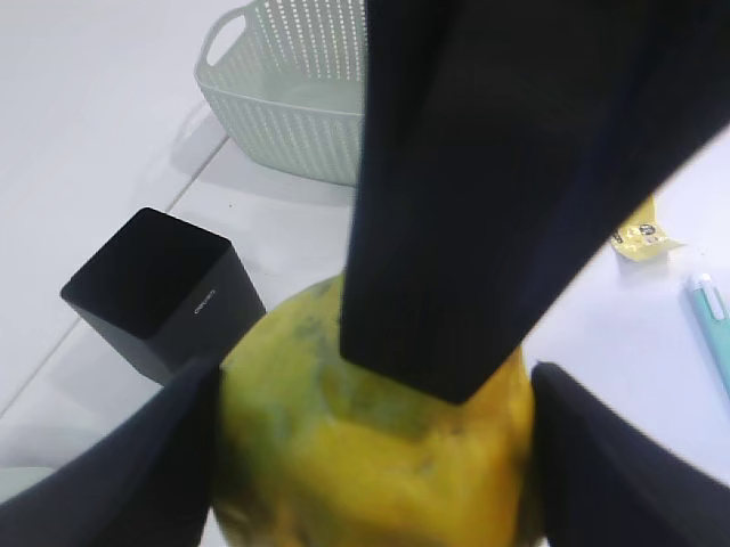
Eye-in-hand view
Does point (43, 275) fall at a range of less than 20 cm from the camera? no
Give me the range from the camera to point (565, 368). 36.5 cm
the depth at point (500, 416)? 9.0 cm
Given point (2, 157) and point (173, 373), return the one farther from the camera. point (2, 157)
please estimate depth for point (574, 527) 9.6 cm
Has point (67, 74) got more than 26 cm of space between it and the camera? yes
In the actual world, point (500, 416) is how far from point (173, 373)? 28.1 cm
